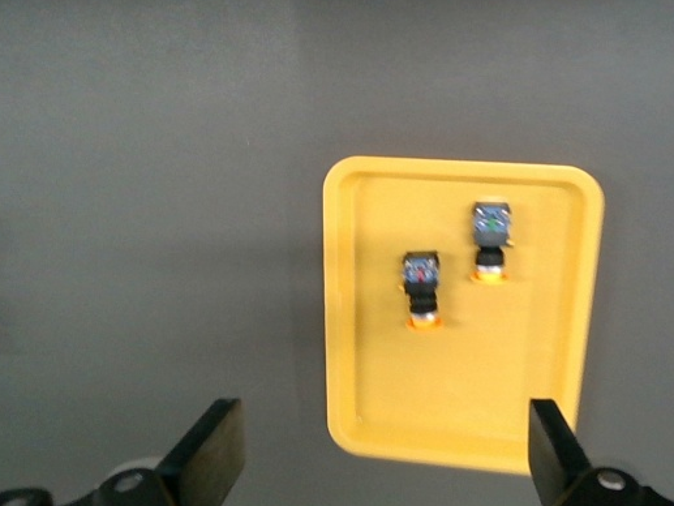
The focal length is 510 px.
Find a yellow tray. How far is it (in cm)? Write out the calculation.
Position in the image: (438, 395)
Opposite edges: (325, 307), (586, 322)
Span in pixels = √((586 − 325)² + (322 − 307)²) = 261 px
Actual span ≈ 26.7 cm
Distance = focal length × actual span / span in pixels = 510 × 26.7 / 261 = 52.2 cm
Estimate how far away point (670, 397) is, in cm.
53.4
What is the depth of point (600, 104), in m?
0.47
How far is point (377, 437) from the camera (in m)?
0.58
